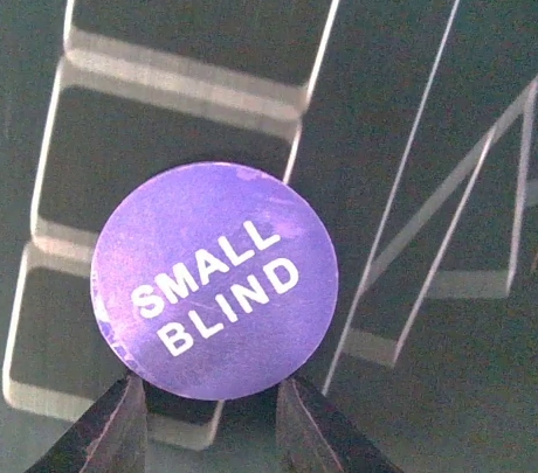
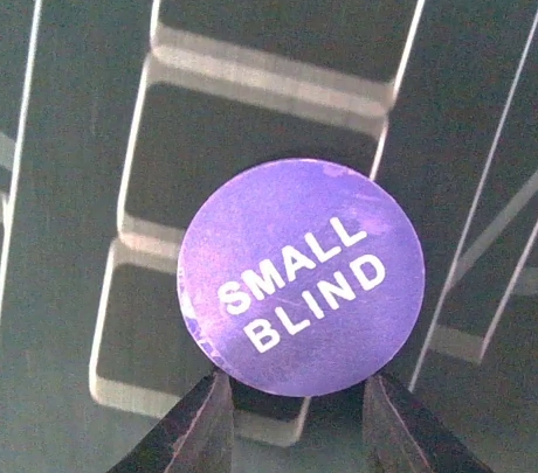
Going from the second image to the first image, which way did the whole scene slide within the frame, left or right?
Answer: left
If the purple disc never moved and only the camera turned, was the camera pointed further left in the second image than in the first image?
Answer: yes
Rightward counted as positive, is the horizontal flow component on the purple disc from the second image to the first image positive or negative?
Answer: negative
